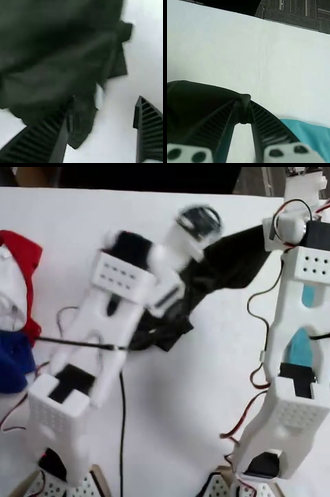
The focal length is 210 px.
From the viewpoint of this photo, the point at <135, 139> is 25 centimeters away.
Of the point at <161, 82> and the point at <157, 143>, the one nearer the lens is the point at <157, 143>.
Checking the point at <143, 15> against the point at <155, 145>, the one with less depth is the point at <155, 145>.
